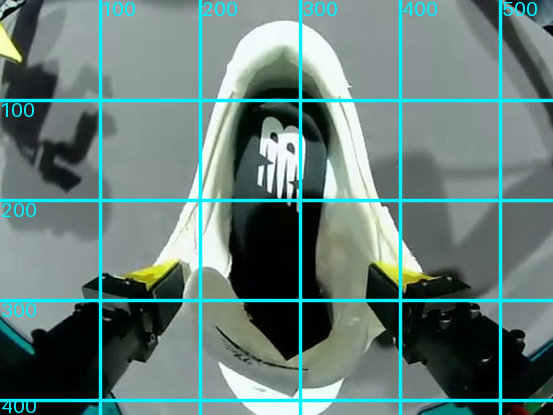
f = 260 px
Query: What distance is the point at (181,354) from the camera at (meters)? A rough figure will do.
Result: Around 0.21 m.
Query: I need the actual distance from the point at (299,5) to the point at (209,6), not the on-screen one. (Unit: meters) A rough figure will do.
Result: It's about 0.09 m.
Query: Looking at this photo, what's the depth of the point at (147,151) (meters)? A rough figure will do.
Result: Approximately 0.21 m.
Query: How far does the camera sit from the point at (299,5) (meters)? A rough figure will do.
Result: Its depth is about 0.20 m.
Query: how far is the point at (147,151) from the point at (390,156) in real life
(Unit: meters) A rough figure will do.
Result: Straight line: 0.22 m.
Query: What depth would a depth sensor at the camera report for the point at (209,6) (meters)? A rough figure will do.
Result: Close to 0.20 m.
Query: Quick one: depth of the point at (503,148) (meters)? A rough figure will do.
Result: The point at (503,148) sits about 0.20 m away.
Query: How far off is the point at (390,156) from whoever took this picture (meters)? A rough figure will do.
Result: Approximately 0.20 m.
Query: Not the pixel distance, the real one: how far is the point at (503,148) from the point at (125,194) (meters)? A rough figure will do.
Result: 0.40 m or so.
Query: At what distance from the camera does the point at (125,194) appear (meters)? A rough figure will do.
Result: About 0.21 m.
